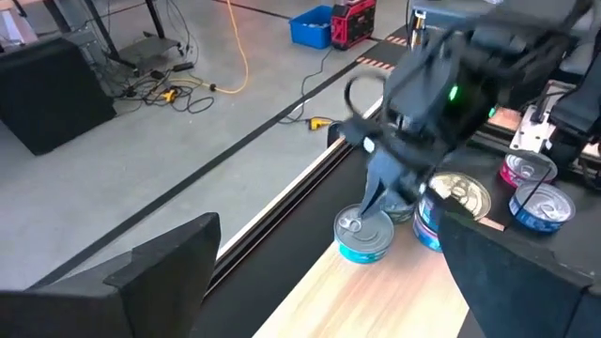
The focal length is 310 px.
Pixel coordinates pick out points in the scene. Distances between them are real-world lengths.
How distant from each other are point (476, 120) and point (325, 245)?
31.2 centimetres

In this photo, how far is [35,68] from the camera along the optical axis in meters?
1.92

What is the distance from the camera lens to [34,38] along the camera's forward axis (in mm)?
2144

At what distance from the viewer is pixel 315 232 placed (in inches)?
21.22

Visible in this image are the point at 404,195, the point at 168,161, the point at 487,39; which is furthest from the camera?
the point at 168,161

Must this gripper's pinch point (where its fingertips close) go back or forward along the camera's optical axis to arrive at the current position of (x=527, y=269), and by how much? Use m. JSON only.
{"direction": "back", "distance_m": 0.040}

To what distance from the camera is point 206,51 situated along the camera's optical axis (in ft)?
10.46

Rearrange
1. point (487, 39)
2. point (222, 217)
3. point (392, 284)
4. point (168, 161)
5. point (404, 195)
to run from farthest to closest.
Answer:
point (168, 161), point (222, 217), point (392, 284), point (404, 195), point (487, 39)

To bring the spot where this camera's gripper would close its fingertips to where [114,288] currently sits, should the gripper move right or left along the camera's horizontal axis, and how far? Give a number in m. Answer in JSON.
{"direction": "left", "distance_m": 0.046}

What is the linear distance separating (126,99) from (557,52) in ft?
9.78

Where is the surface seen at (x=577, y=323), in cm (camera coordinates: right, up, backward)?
(5.4, -3.0, -5.9)

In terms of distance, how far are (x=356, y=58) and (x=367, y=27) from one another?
490mm

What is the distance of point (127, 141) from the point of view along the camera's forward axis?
86.78 inches

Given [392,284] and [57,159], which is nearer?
[392,284]

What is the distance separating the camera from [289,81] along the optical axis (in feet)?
8.66

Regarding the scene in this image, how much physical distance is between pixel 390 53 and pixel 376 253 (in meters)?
2.80

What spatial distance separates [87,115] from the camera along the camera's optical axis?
89.60 inches

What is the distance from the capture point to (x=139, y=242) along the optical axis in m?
1.58

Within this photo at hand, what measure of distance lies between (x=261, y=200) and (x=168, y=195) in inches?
22.34

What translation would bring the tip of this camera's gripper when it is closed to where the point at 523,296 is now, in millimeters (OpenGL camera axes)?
(42, -10, 38)

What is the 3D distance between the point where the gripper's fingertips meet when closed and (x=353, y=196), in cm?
49.0

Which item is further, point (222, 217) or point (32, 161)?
point (32, 161)

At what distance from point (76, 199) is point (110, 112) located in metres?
0.86

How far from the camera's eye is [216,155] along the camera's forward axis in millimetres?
2025

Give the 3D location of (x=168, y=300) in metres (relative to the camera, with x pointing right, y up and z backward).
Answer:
(-0.033, -0.031, -0.073)

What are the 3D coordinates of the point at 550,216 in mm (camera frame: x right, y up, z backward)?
(405, -73, -492)

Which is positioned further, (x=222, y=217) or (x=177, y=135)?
(x=177, y=135)
